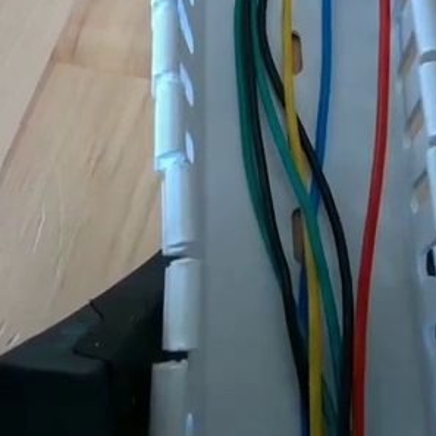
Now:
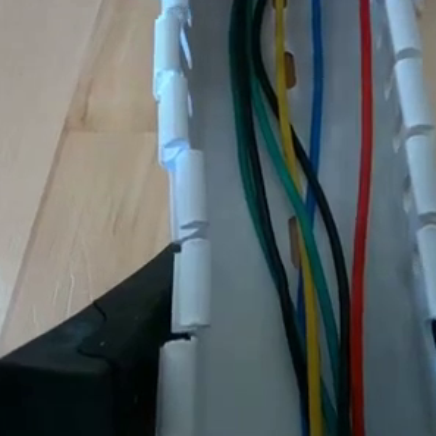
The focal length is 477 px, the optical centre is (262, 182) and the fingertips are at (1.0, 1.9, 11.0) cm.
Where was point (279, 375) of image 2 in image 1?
[280, 374]
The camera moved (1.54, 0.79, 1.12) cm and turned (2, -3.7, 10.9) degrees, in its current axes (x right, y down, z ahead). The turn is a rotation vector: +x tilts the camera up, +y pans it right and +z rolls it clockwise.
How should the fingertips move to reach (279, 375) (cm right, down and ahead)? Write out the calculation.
In image 1: (280, 374)
Lens distortion: small
With the camera's turn undone = (280, 374) rotated by (-2, 3.7, -10.9) degrees = (350, 385)
Shift in x = 350 - 279 = 71 px
Pixels from centre = 350 - 262 = 88 px
Depth = (focal length · move right - pixels from centre · move ahead) / shift = (477 · 1.54 - 88 · 1.12) / 71 = (734.58 - 98.56) / 71 = 636.02 / 71 = 9.0 cm
Right of the camera = (x - centre x) · depth / focal length = (279 - 262) · 9.0 / 477 = 0.3 cm
Down from the camera = (y - centre y) · depth / focal length = (375 - 182) · 9.0 / 477 = 3.6 cm
Offset = (right, down, depth) - fingertips = (0.3, 3.6, 9.0) - (1.0, 1.9, 11.0) = (-0.7, 1.7, -2.0) cm
Between the fingers? yes
